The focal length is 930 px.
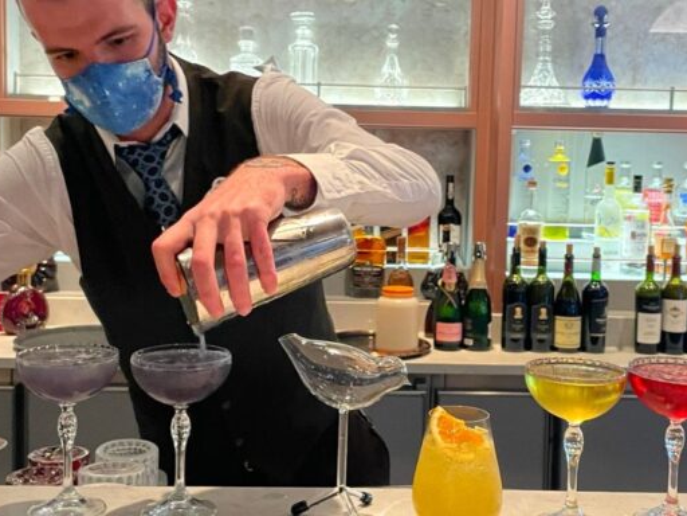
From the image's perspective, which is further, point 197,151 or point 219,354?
point 197,151

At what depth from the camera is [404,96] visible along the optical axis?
3.14m

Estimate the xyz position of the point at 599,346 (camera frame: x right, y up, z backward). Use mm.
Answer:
(770, -265, -2771)

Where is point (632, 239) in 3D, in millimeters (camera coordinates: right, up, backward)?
(947, 59, -3012)

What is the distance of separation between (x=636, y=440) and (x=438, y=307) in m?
0.69

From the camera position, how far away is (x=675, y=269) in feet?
8.96

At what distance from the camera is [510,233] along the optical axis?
306 cm

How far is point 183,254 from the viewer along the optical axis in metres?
0.91

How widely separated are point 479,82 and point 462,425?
2040 millimetres

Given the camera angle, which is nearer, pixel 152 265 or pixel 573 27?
pixel 152 265

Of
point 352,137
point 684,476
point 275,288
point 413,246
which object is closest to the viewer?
point 275,288

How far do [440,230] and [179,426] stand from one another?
2102 millimetres

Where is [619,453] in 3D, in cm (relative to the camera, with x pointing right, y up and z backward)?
(78, -55, -260)

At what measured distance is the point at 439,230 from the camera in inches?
124

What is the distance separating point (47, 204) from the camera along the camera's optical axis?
5.05ft

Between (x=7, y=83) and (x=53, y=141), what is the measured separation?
1635mm

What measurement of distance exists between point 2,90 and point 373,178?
2175mm

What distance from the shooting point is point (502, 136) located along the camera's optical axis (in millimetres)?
2903

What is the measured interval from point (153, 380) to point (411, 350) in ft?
5.44

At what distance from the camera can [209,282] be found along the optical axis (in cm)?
88

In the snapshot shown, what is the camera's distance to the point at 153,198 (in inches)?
60.1

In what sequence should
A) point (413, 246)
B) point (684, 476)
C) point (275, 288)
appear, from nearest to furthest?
point (275, 288)
point (684, 476)
point (413, 246)

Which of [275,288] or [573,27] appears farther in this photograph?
[573,27]
